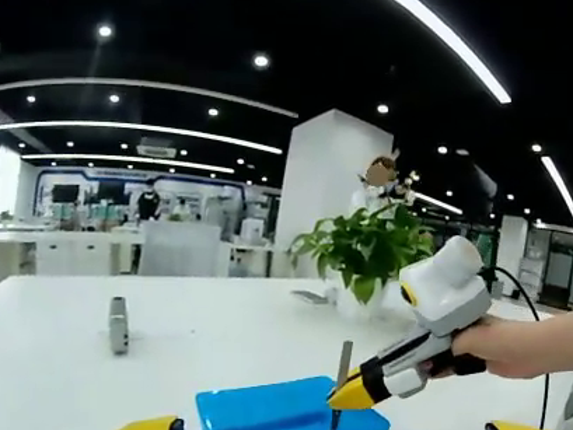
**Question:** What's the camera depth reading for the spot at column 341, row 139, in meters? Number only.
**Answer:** 2.97

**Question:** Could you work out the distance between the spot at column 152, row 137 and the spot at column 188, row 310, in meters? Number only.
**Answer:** 4.74

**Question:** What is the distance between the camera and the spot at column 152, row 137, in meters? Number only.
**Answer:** 4.63

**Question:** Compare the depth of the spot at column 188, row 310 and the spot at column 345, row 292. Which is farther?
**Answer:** spot at column 345, row 292

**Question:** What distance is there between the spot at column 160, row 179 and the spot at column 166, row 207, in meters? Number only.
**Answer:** 0.52

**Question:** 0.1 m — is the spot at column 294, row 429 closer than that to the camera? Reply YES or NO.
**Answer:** NO.

